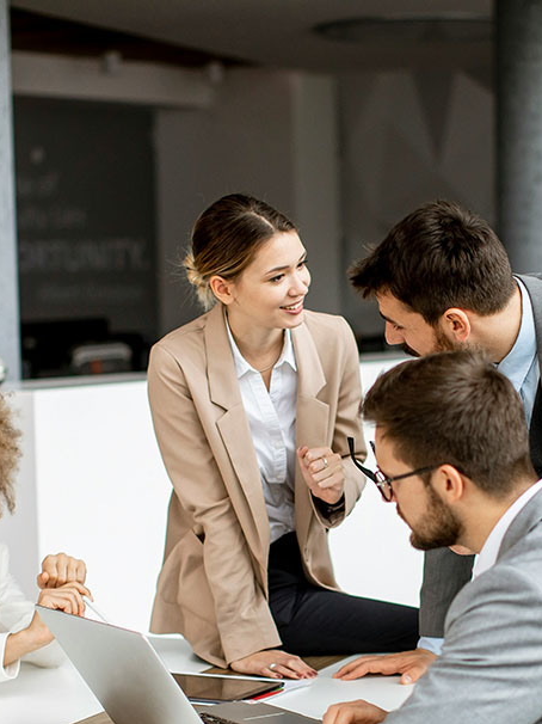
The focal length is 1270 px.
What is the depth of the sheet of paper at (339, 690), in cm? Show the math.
Edge pixels: (270, 702), (413, 686)
True size ≈ 26.2 cm
Size in pixels = √((413 - 270)² + (702 - 686)²) = 144 px
Distance from the camera = focal length · true size / size in pixels = 1270 · 26.2 / 144 = 231.1 cm
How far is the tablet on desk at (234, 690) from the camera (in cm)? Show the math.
Edge pixels: (175, 680), (284, 686)
True size ≈ 20.4 cm
Size in pixels = √((284 - 175)² + (686 - 680)²) = 109 px
Distance from the camera = focal length · true size / size in pixels = 1270 · 20.4 / 109 = 237.7 cm
